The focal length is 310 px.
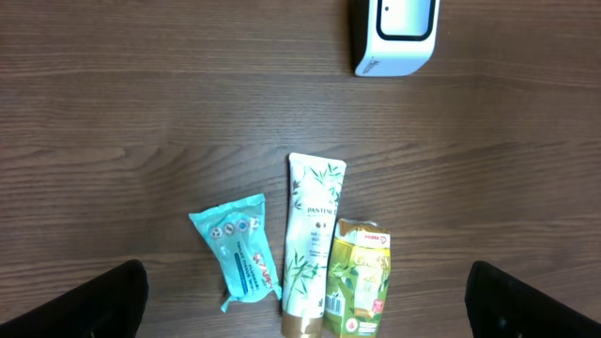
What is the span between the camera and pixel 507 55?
0.465 m

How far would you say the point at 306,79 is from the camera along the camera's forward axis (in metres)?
0.397

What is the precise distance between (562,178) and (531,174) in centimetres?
5.9

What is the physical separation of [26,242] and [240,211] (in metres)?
0.230

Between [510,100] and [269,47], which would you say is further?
[510,100]

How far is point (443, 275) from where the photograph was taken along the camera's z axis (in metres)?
0.428

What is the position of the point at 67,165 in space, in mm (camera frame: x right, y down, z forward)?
(-261, -5, 336)

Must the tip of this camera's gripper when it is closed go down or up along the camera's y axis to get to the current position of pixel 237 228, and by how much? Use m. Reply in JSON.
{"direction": "down", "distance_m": 0.032}

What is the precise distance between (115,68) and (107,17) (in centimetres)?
6.0

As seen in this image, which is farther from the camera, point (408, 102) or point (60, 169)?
point (408, 102)

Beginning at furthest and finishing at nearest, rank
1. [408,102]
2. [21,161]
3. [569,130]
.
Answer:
[569,130] > [408,102] > [21,161]

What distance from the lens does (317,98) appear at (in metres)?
0.399

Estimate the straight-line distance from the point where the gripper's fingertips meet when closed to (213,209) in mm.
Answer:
267

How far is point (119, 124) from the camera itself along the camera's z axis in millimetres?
349

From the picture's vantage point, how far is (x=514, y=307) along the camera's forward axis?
67 millimetres

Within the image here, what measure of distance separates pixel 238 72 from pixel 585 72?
559 millimetres

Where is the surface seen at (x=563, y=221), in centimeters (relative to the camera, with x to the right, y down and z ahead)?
(41.3, 8.1, 47.5)

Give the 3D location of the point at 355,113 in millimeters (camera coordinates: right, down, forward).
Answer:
(72, -76, 409)

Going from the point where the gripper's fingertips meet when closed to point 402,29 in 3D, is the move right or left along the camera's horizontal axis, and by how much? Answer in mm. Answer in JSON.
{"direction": "right", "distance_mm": 118}

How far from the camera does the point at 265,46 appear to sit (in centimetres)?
38.7

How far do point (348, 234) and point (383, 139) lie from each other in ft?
0.467

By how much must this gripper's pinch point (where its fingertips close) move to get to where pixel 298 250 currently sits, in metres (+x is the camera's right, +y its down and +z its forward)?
(-0.003, 0.060, 0.260)

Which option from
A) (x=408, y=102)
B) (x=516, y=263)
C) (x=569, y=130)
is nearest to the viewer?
(x=408, y=102)

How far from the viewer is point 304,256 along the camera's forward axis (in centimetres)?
35.1

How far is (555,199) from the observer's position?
0.474 meters

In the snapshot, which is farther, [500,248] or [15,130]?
[500,248]

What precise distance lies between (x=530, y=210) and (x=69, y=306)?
1.852 ft
